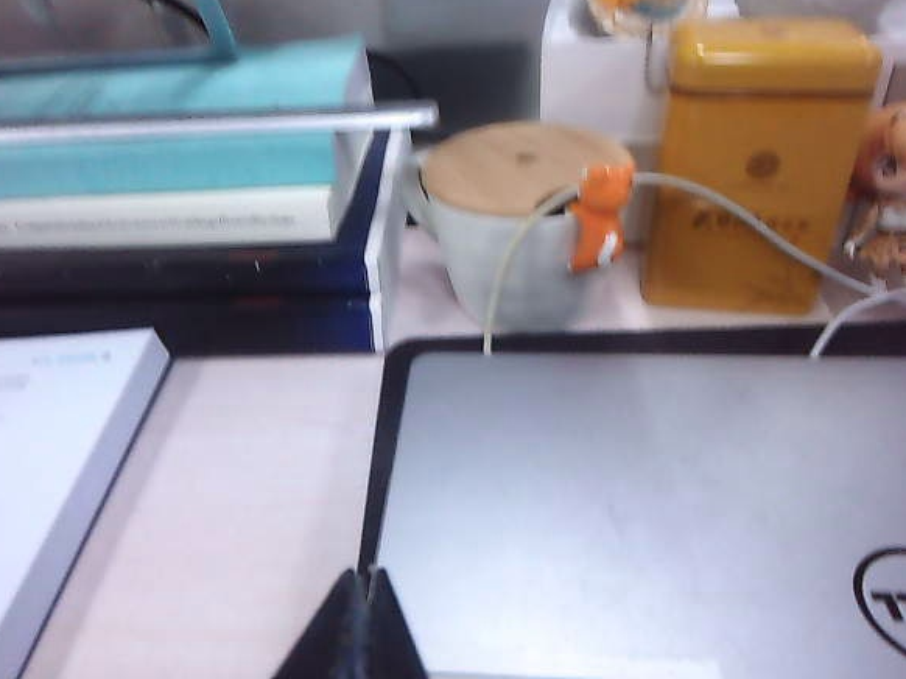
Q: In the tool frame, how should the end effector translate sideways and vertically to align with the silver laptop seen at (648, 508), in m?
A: 0.076 meters right, then 0.097 meters down.
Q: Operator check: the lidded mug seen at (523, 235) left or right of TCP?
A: Right.
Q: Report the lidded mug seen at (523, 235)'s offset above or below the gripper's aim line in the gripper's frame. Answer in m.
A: 0.055 meters down.
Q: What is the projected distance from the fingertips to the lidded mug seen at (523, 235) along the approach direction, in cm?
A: 21.8 centimeters.
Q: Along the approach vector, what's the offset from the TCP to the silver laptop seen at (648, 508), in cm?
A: 10.2 centimeters.
